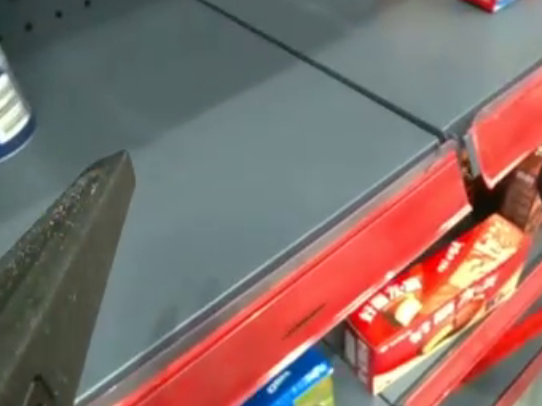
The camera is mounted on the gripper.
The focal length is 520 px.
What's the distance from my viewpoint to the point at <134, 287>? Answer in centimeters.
It's 24.7 centimeters away.
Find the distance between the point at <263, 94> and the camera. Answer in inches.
Looks like 13.4 inches.
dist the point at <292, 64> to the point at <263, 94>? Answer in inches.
About 1.5 inches, straight-line.
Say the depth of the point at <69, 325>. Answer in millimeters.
About 93 millimeters.
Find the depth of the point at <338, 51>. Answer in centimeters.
36.6 centimeters, roughly.
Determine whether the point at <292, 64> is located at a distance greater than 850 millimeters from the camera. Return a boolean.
False
